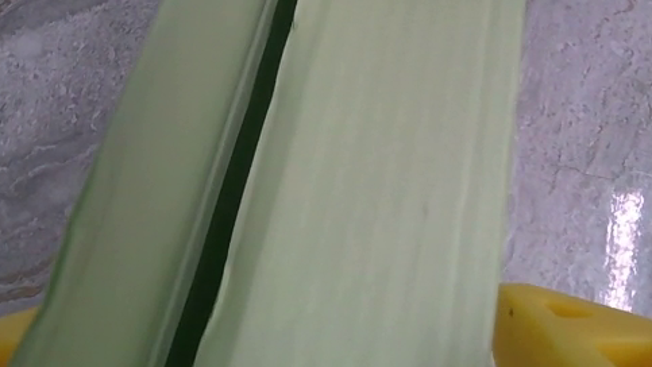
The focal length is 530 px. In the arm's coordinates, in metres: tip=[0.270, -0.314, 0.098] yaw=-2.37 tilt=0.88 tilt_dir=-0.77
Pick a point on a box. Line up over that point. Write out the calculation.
Box: pixel (404, 127)
Going straight down, the gripper lands at: (323, 313)
Gap right in the picture ≈ 0.014 m
Gap up in the picture ≈ 0.026 m
Picture right, in the arm's axes = (cos(yaw), sin(yaw)) = (cos(-2.37), sin(-2.37)) = (-0.717, -0.697)
Picture up, in the arm's axes = (-sin(yaw), cos(yaw)) = (0.697, -0.717)
Move = gap right × picture right + gap up × picture up = 0.014 × (-0.717, -0.697) + 0.026 × (0.697, -0.717) = (0.008, -0.028) m
New position = tip + move = (0.270, -0.314) + (0.008, -0.028) = (0.278, -0.342) m
Length of the move = √(0.008² + (-0.028)²) = 0.029 m
Lined up to begin with (within 0.02 m)? 0.029 ≥ 0.02, so no
